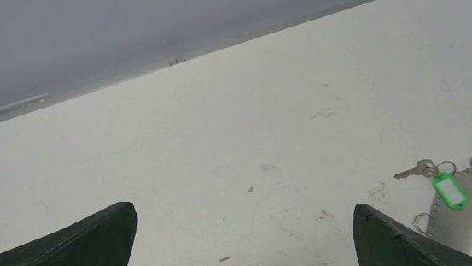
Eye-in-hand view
Prompt: left or right of the jaws: the green tag
Response: Right.

Prompt: how far is the silver key off the gripper centerline, left or right?
Response: Right: 209 mm.

Prompt: fingertips to the green tag, forward component along the gripper's axis only?
Response: 169 mm.

Prompt: How far must I push the gripper forward so the fingertips line up with the silver key?
Response: 203 mm.

